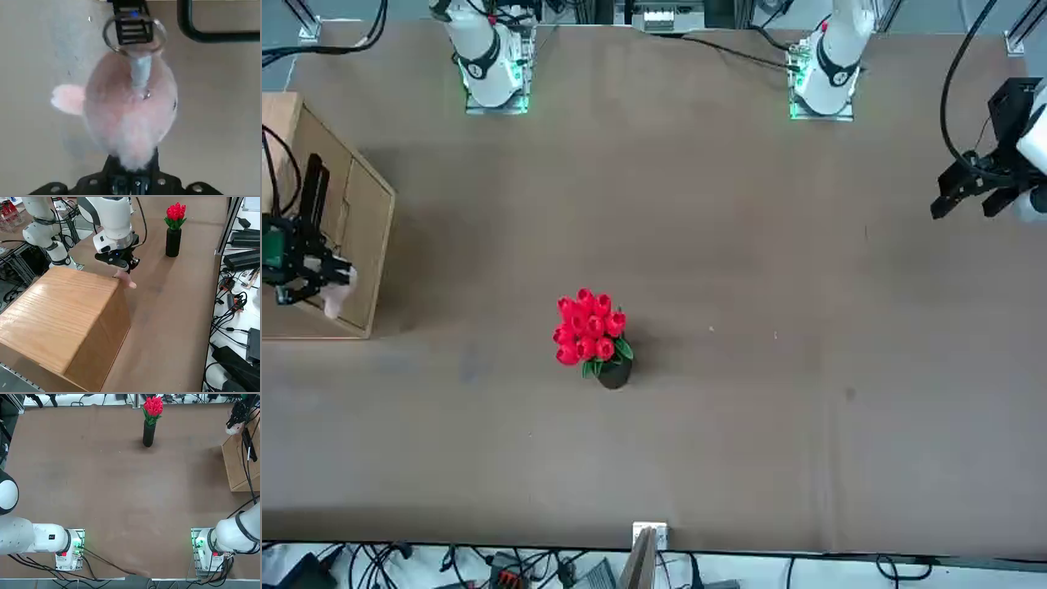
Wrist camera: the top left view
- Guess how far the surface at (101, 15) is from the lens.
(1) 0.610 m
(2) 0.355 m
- 2
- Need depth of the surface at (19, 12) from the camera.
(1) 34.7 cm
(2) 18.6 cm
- 1
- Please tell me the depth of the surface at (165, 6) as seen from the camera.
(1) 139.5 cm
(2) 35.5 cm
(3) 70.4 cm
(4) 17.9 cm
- 2
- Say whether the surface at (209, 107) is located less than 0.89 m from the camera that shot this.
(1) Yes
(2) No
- 1
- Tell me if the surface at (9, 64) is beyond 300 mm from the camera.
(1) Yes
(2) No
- 1
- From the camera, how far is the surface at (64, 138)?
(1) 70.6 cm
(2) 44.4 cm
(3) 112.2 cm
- 2
